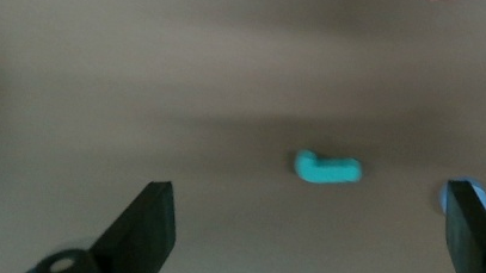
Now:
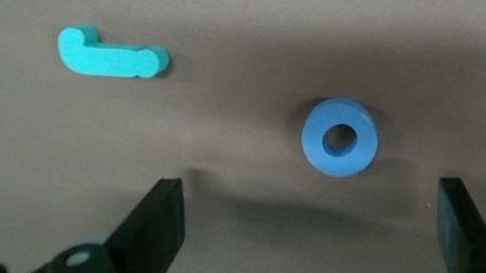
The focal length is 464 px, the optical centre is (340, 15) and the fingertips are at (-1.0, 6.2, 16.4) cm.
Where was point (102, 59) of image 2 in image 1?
[324, 173]
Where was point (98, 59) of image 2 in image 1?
[322, 173]
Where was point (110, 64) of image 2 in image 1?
[330, 176]
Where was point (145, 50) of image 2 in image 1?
[349, 166]
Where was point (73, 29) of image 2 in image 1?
[304, 157]
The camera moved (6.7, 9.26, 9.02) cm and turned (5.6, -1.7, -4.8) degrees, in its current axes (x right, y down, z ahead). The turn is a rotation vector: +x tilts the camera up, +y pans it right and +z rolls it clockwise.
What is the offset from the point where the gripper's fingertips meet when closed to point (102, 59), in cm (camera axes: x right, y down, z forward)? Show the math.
Same point in image 1: (324, 173)
Lens distortion: small
Corrected for the turn = (324, 173) rotated by (-5.6, 1.7, 4.8) degrees = (322, 224)
Shift in x = 322 - 102 = 220 px
Pixels from centre = 322 - 340 = -18 px
Depth = (focal length * move right - pixels from centre * move ahead) / shift = (464 * 6.7 - (-18) * 9.02) / 220 = (3108.8 - (-162.36)) / 220 = 3271.16 / 220 = 14.9 cm
Right of the camera = (x - centre x) * depth / focal length = (102 - 340) * 14.9 / 464 = -7.6 cm
Down from the camera = (y - centre y) * depth / focal length = (59 - 15) * 14.9 / 464 = 1.4 cm
Offset = (right, down, depth) - fingertips = (-7.6, 1.4, 14.9) - (-1.0, 6.2, 16.4) = (-6.6, -4.8, -1.5) cm
Is that point where the fingertips would close? no
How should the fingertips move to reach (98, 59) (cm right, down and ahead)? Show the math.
Same point in image 1: (322, 173)
Lens distortion: small
Corrected for the turn = (322, 173) rotated by (-5.6, 1.7, 4.8) degrees = (320, 224)
Shift in x = 320 - 98 = 222 px
Pixels from centre = 320 - 340 = -20 px
Depth = (focal length * move right - pixels from centre * move ahead) / shift = (464 * 6.7 - (-20) * 9.02) / 222 = (3108.8 - (-180.4)) / 222 = 3289.2 / 222 = 14.8 cm
Right of the camera = (x - centre x) * depth / focal length = (98 - 340) * 14.8 / 464 = -7.7 cm
Down from the camera = (y - centre y) * depth / focal length = (59 - 15) * 14.8 / 464 = 1.4 cm
Offset = (right, down, depth) - fingertips = (-7.7, 1.4, 14.8) - (-1.0, 6.2, 16.4) = (-6.7, -4.8, -1.6) cm
Is that point where the fingertips would close? no
